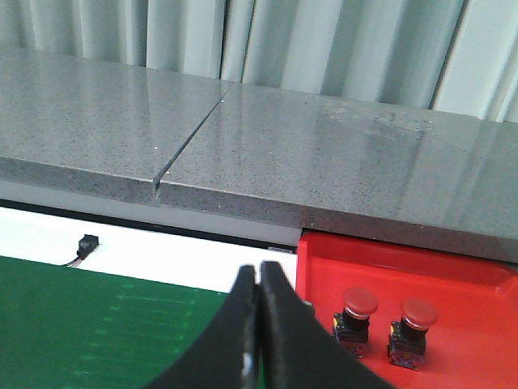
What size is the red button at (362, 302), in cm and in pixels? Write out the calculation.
True size ≈ 3.6 cm
Opposite edges: (344, 302), (377, 302)
Size in the image = 377 − 344 = 33 px
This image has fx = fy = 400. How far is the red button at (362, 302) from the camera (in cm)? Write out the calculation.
Distance = focal length × true size ÷ size in the image = 400 × 3.6 ÷ 33 = 43.6 cm
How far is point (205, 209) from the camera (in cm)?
59.4
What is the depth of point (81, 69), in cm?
107.1
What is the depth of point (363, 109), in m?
1.069
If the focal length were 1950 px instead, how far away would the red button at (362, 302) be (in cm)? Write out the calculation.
Distance = focal length × true size ÷ size in the image = 1950 × 3.6 ÷ 33 = 212.7 cm
